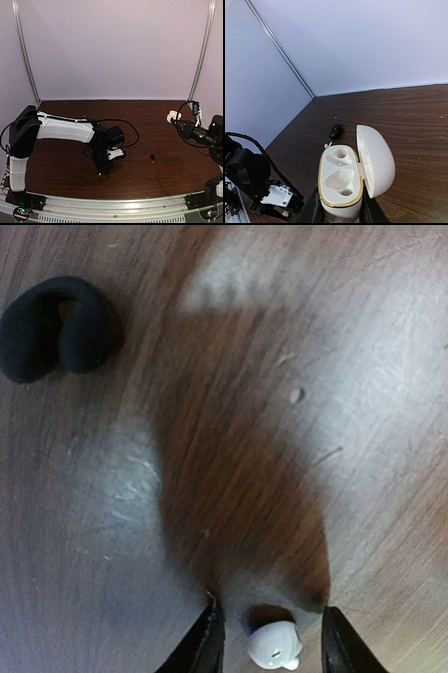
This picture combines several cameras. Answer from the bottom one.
Question: Work out how far the gripper fingertips are from the white earbud at (x=273, y=645).
Answer: 8 mm

